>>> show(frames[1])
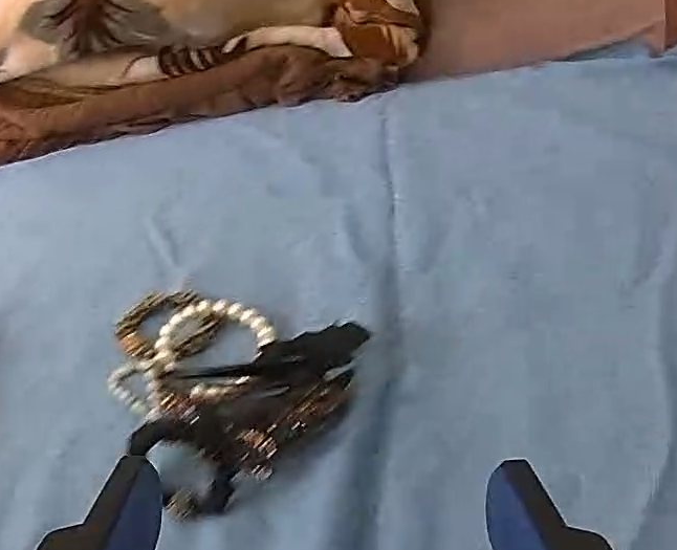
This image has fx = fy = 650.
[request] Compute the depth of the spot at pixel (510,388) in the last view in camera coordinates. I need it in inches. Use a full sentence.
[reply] In camera coordinates, the spot at pixel (510,388) in the last view has a depth of 12.1 inches.
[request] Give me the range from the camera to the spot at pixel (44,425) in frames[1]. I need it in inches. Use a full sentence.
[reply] From where the picture was taken, the spot at pixel (44,425) in frames[1] is about 13.3 inches away.
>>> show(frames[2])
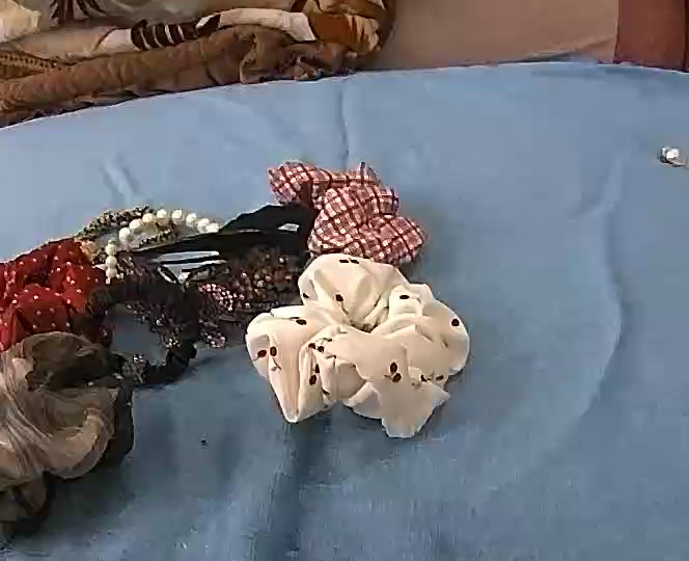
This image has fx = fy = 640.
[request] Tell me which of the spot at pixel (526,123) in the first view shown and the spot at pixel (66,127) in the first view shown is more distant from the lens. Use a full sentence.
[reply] Comparing the spot at pixel (526,123) in the first view shown with the spot at pixel (66,127) in the first view shown, the object at greater depth is the spot at pixel (66,127) in the first view shown.
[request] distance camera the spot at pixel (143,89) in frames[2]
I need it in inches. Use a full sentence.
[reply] The depth of the spot at pixel (143,89) in frames[2] is 24.0 inches.
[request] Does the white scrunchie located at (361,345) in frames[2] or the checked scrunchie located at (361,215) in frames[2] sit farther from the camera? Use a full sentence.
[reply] Between the white scrunchie located at (361,345) in frames[2] and the checked scrunchie located at (361,215) in frames[2], the object deeper in the scene is the checked scrunchie.
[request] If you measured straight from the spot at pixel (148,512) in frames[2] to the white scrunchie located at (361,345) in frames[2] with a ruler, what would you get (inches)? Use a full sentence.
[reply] The Euclidean distance from the spot at pixel (148,512) in frames[2] to the white scrunchie located at (361,345) in frames[2] measures 4.0 inches.
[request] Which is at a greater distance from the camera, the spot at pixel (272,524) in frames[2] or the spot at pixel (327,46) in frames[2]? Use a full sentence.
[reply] Of the spot at pixel (272,524) in frames[2] and the spot at pixel (327,46) in frames[2], the one sitting further away is the spot at pixel (327,46) in frames[2].
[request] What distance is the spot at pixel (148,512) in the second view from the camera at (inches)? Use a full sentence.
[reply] The z-distance from the camera to the spot at pixel (148,512) in the second view is 8.6 inches.
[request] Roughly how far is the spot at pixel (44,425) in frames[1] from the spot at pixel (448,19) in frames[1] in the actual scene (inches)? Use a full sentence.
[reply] The spot at pixel (44,425) in frames[1] and the spot at pixel (448,19) in frames[1] are 19.3 inches apart.
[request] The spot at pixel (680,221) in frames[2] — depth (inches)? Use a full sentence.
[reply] The depth at the spot at pixel (680,221) in frames[2] is 14.3 inches.
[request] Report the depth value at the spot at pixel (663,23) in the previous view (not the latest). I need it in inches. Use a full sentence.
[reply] The z-distance from the camera to the spot at pixel (663,23) in the previous view (not the latest) is 22.0 inches.
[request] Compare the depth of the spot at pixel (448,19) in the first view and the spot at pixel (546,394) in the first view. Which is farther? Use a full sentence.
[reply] Between the spot at pixel (448,19) in the first view and the spot at pixel (546,394) in the first view, the more distant from the lens is the spot at pixel (448,19) in the first view.
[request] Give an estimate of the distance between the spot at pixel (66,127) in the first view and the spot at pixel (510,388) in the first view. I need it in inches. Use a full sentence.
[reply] The spot at pixel (510,388) in the first view lies at a distance from the spot at pixel (66,127) in the first view of about 20.2 inches.
